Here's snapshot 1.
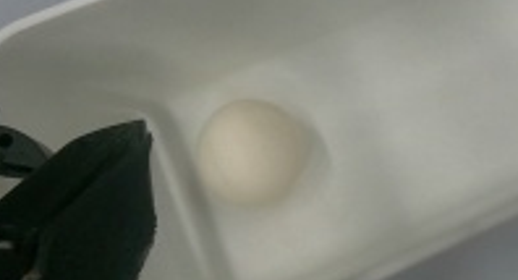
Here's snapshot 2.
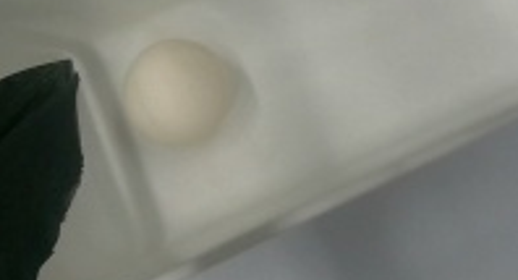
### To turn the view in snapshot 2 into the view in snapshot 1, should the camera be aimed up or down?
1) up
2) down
1)

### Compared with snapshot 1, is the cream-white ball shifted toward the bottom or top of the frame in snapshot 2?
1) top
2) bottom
1)

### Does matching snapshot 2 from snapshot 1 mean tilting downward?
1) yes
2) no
1)

